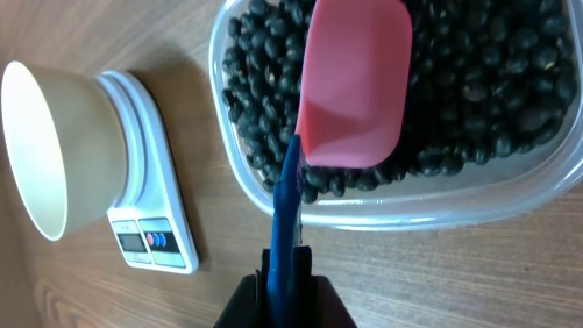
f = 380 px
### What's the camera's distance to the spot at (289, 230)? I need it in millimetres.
Approx. 88 mm

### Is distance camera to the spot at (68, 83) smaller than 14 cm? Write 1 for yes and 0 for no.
0

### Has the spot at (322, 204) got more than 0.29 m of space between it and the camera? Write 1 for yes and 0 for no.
0

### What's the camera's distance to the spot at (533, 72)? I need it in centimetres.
Approx. 13.9 cm

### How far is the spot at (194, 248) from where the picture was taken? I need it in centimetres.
Approx. 37.1 cm

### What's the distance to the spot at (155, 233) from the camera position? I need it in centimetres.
Approx. 39.0 cm

